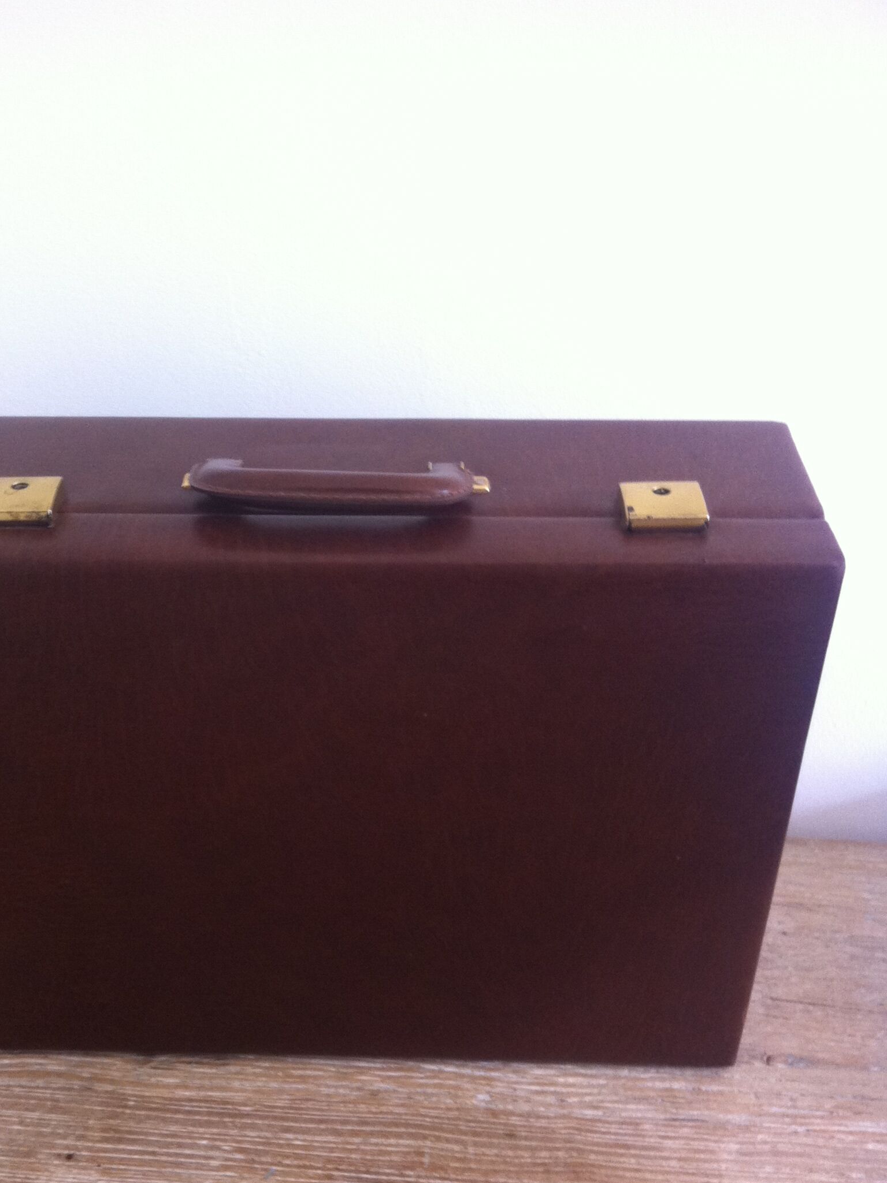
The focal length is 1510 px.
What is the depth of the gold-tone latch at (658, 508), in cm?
69.6
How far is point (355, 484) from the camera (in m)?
0.694
